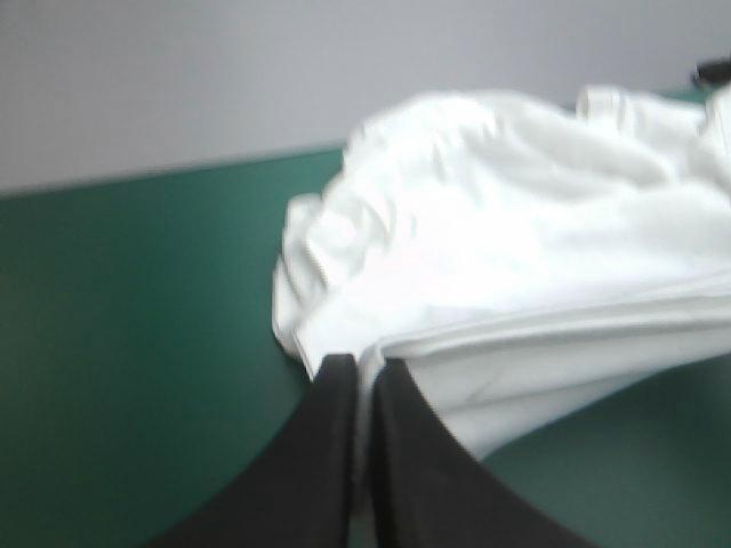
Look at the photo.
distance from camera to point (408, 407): 3.6 inches
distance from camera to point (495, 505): 2.6 inches
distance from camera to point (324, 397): 3.7 inches
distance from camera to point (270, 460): 3.0 inches
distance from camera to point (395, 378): 4.0 inches
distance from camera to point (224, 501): 2.7 inches
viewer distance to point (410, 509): 2.6 inches
